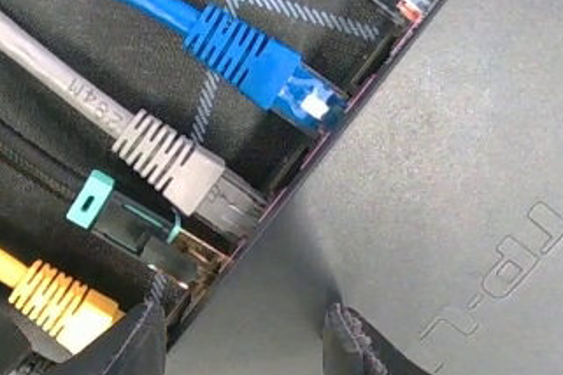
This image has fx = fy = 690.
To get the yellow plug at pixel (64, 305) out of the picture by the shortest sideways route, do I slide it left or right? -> Left.
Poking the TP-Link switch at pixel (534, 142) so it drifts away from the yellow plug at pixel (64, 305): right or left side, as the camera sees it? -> Left.
